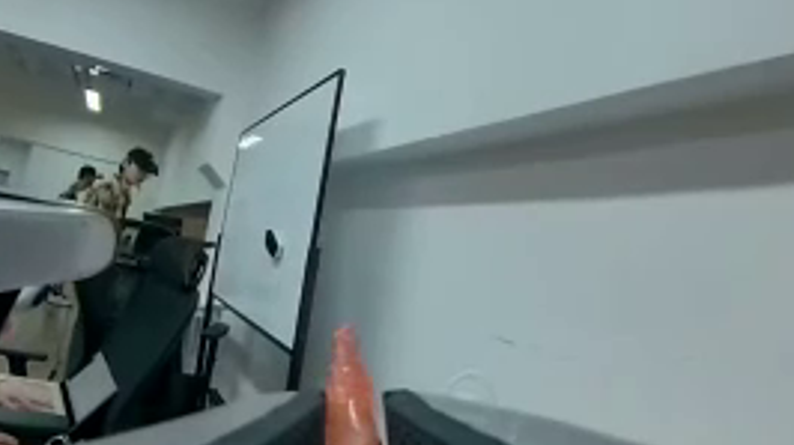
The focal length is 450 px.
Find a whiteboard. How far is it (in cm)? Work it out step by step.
Position in the image: (279, 171)
Edges: (253, 323), (292, 99)
Size in the image = √((292 - 253)² + (323 - 99)²) = 227 px
Real size ≈ 86.8 cm
Distance from the camera = focal length × real size / size in the image = 450 × 86.8 / 227 = 172.1 cm
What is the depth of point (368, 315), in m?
1.541
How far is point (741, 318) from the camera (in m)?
0.565
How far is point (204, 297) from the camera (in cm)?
240.7
